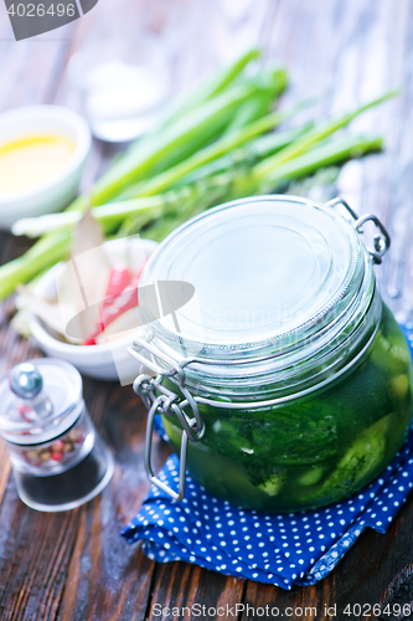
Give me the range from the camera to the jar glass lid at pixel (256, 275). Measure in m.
~0.440 metres

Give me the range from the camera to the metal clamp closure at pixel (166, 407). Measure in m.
~0.424 metres

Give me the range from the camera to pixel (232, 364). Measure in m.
~0.416 metres

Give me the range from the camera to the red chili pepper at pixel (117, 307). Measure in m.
~0.525 metres

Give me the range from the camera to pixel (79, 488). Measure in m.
~0.496 metres

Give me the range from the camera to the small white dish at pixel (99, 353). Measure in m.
~0.518 metres

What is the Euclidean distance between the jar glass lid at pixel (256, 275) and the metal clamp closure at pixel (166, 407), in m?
~0.068 metres

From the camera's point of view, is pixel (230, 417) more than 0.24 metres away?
yes

